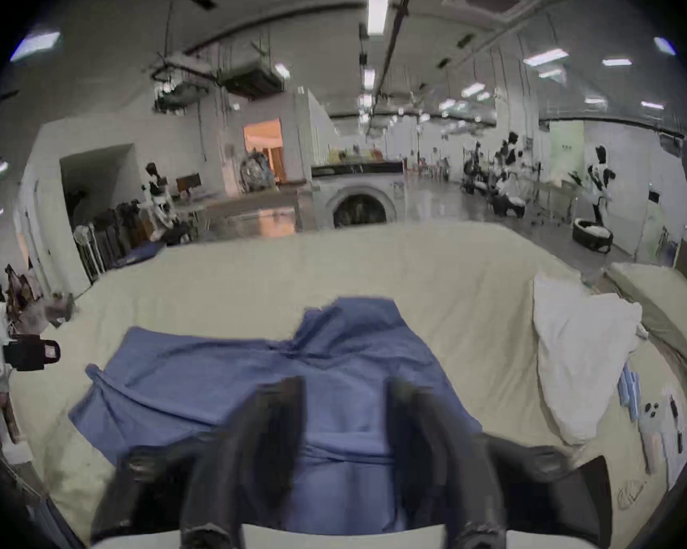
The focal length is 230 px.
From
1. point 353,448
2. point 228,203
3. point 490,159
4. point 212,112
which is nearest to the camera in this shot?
point 353,448

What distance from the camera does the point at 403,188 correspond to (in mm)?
1324

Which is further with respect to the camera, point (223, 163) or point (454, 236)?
point (223, 163)

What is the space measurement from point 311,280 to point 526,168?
175.98 inches

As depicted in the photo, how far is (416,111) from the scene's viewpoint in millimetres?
5849

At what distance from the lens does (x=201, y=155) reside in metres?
4.83

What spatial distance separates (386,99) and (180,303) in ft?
26.50

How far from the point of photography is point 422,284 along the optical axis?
48.3 cm

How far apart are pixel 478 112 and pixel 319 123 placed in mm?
5311

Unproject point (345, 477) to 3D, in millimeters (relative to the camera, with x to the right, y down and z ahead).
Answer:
(2, 209, 170)

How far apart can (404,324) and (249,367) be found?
264mm

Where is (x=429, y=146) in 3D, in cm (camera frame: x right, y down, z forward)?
(279.8, -420.3, 625.2)

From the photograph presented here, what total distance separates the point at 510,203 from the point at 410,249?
12.509 feet

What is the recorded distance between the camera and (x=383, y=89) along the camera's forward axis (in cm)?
566.4

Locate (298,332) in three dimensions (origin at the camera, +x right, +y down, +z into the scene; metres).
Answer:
(-0.070, 0.090, 0.335)

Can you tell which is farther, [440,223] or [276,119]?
[276,119]

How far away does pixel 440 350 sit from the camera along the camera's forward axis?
314 mm

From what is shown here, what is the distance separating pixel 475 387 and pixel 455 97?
8.61 metres

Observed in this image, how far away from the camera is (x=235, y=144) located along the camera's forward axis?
536.2cm

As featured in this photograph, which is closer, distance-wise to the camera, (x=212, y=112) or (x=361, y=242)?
(x=361, y=242)

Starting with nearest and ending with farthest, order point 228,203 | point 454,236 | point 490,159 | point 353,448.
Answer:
point 353,448
point 454,236
point 228,203
point 490,159

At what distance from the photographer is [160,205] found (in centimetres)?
286.1

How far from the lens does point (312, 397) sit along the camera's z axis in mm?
267
